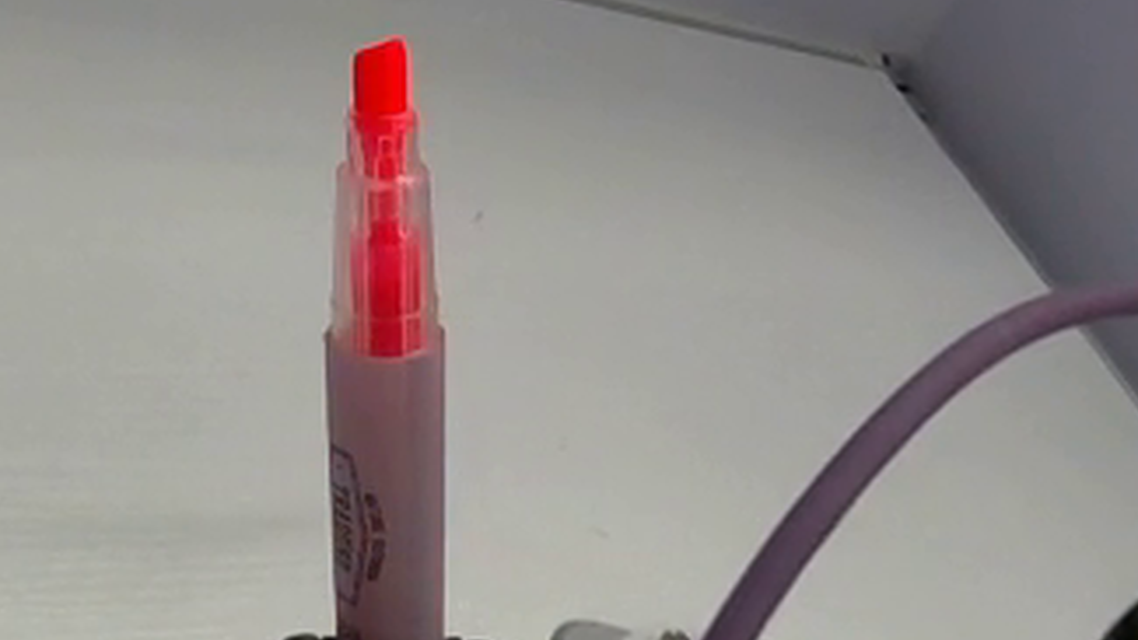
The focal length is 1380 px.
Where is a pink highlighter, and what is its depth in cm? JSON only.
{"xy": [383, 340], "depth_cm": 12.2}
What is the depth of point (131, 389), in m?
0.428
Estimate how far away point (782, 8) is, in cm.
86.7
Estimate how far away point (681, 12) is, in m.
0.839
